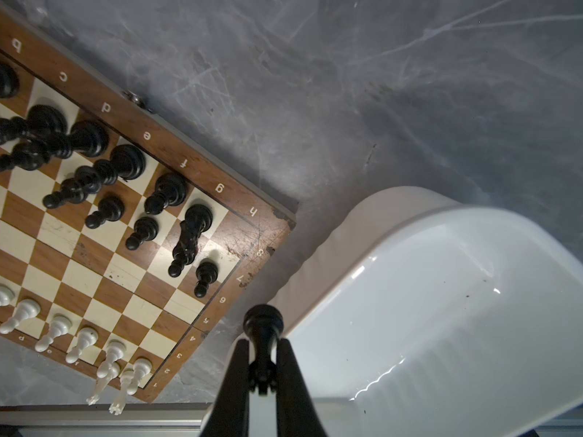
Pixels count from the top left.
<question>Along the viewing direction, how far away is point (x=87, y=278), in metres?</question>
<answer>0.173 m</answer>
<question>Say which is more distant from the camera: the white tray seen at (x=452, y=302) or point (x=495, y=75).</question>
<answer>the white tray seen at (x=452, y=302)</answer>
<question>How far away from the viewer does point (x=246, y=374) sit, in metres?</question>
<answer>0.074 m</answer>
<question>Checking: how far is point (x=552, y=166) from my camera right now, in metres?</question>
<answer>0.174 m</answer>
